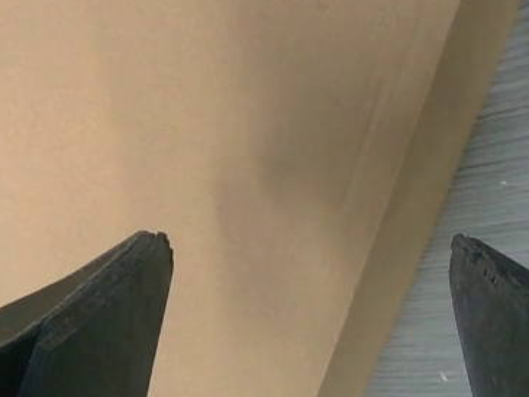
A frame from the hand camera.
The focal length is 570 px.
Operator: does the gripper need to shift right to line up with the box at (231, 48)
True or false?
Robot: False.
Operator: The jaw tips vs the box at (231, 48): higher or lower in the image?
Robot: Lower.
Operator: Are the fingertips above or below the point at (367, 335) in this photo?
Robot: Above.
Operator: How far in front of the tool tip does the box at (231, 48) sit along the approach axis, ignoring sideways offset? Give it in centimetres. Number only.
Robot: 5.6
